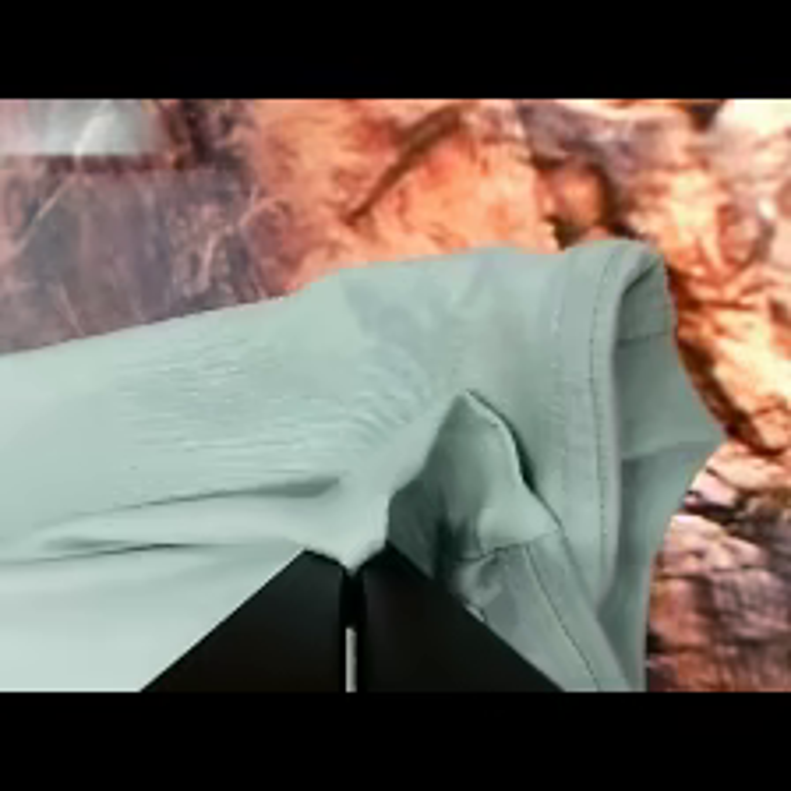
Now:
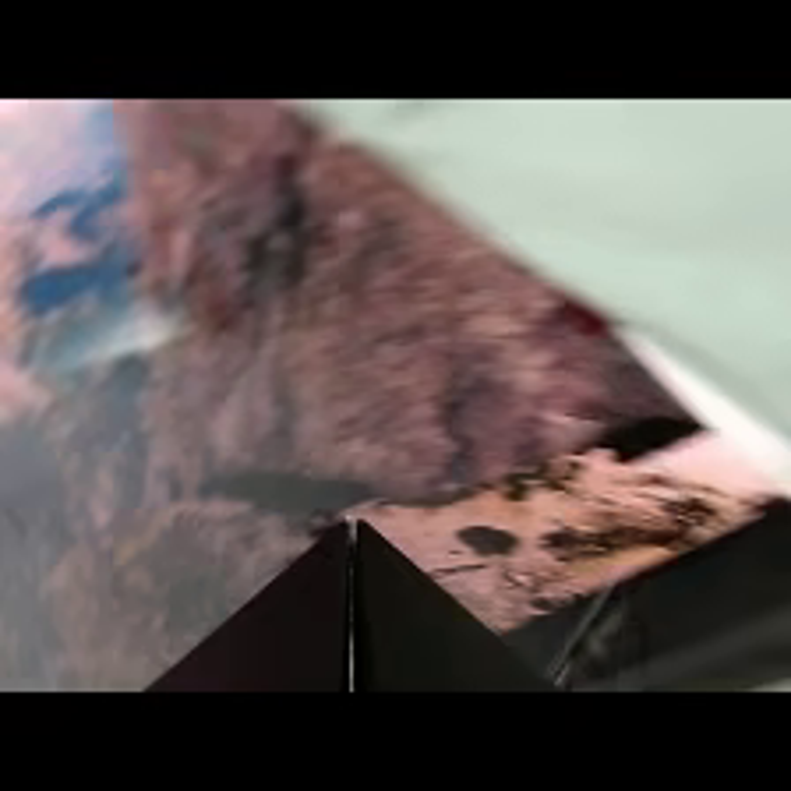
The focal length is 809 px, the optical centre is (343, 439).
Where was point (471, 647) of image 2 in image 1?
on the gripper
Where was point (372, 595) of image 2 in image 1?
on the gripper
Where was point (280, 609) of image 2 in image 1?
on the gripper
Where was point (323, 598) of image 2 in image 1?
on the gripper
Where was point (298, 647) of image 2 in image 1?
on the gripper
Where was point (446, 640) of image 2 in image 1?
on the gripper
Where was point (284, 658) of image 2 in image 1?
on the gripper
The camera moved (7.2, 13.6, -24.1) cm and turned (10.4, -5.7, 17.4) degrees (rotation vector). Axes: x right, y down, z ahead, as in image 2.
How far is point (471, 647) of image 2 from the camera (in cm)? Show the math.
Match in image 1: it moves with the camera, so can't triangulate
Estimated depth ≈ 11.3 cm
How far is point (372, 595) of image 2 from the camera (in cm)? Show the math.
Match in image 1: it moves with the camera, so can't triangulate
Estimated depth ≈ 13.4 cm
